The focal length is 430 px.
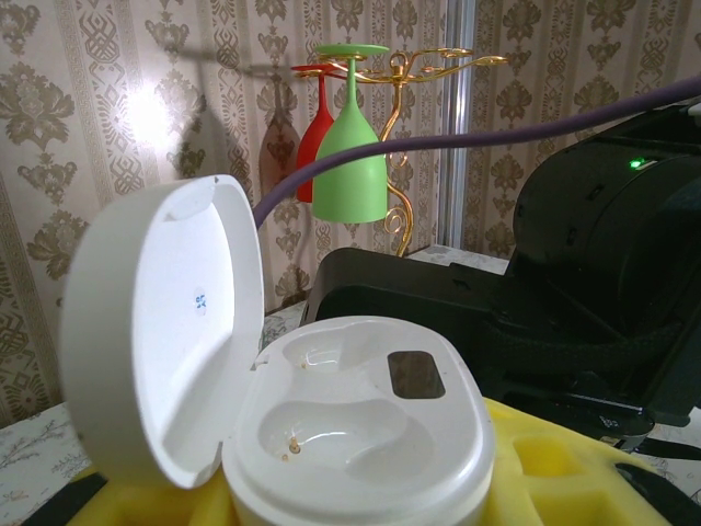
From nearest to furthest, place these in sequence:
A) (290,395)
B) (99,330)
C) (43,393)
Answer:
(99,330)
(290,395)
(43,393)

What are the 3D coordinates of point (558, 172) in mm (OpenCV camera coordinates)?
(74, -33, 153)

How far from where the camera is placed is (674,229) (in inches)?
4.26

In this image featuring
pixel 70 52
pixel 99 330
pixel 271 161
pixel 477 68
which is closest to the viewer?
pixel 99 330

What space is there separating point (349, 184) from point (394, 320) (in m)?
0.351

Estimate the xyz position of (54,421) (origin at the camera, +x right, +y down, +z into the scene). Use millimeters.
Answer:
(-298, 157, 419)

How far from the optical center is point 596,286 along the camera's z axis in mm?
123

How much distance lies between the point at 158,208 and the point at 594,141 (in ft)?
0.534

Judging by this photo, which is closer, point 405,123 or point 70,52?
point 70,52

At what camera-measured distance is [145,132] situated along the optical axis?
1.534 feet

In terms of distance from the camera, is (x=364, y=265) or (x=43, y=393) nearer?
(x=364, y=265)

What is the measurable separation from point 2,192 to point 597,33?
827 mm

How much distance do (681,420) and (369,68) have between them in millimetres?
678

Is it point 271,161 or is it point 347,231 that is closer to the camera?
point 271,161

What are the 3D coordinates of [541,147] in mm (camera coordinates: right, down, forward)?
(345, -214, 781)

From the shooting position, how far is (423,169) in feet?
2.839

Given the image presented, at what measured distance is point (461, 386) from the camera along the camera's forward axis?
6.9 cm

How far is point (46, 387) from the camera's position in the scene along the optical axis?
44.9cm

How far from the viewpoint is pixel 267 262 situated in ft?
2.066

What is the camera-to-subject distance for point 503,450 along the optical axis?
63mm

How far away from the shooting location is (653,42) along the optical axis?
63.2 centimetres

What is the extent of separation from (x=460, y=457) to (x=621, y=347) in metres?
0.086
